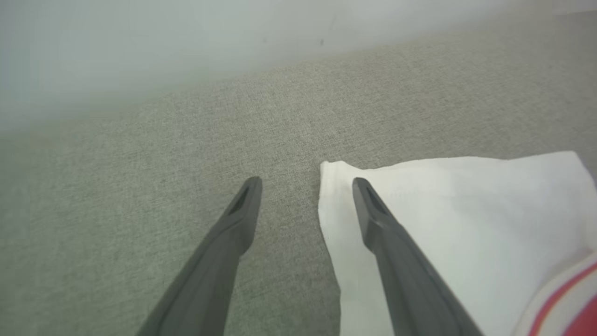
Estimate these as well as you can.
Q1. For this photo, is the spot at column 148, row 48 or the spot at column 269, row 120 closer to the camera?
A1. The spot at column 269, row 120

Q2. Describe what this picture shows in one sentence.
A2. Two dark gripper fingers reach over a grey surface with a white, cloth-like piece lying on it, and something red with a pale edge shows in the bottom right corner.

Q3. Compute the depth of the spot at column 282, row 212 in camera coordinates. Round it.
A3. Around 0.12 m

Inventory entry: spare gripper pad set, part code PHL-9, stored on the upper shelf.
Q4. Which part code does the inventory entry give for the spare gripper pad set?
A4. The part code given is PHL-9.

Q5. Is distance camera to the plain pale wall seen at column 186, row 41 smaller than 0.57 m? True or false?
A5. True

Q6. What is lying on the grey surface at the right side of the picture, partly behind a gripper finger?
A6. It is a white piece of material that looks like cloth.

